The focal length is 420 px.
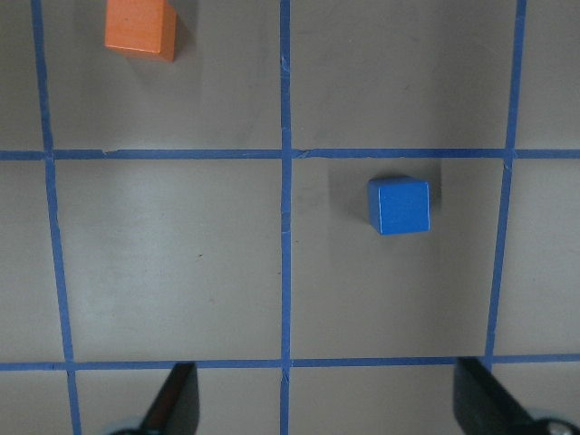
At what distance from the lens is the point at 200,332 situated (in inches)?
18.82

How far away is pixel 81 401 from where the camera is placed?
1.606ft

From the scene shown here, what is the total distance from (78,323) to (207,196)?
20.6 cm

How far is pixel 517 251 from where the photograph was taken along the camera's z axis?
47.1cm

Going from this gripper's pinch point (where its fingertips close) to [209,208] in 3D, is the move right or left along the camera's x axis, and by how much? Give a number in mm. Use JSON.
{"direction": "left", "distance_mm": 100}

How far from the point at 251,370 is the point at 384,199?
25.1 cm

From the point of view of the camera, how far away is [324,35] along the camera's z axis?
0.423 metres

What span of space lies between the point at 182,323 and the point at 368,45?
1.178 ft

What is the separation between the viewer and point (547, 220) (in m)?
0.466

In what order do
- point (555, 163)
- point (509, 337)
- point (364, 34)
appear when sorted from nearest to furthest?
point (364, 34) < point (555, 163) < point (509, 337)

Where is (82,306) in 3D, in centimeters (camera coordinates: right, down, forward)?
(-23.3, 9.9, 46.8)

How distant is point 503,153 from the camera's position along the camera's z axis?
45.1 cm

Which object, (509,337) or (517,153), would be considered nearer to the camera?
(517,153)

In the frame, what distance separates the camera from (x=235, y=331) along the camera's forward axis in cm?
47.9

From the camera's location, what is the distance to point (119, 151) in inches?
17.26

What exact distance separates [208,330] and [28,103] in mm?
304

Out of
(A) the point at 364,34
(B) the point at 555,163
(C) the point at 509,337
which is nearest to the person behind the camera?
(A) the point at 364,34

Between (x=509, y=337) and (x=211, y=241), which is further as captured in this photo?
(x=509, y=337)

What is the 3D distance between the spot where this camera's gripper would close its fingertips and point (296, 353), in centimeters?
34.1

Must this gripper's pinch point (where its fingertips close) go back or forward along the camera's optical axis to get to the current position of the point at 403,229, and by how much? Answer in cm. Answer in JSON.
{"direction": "forward", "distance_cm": 25.0}

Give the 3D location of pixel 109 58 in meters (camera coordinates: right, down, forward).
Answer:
(-0.183, -0.159, 0.421)

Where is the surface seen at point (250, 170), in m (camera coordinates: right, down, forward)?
(-0.044, -0.049, 0.446)

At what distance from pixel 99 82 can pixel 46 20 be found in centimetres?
7.6

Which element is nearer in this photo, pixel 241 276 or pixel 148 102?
pixel 148 102

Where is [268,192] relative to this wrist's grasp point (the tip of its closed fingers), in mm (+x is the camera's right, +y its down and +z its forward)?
(-37, -84, 291)

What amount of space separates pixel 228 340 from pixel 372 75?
0.328 meters

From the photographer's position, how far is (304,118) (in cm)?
43.8
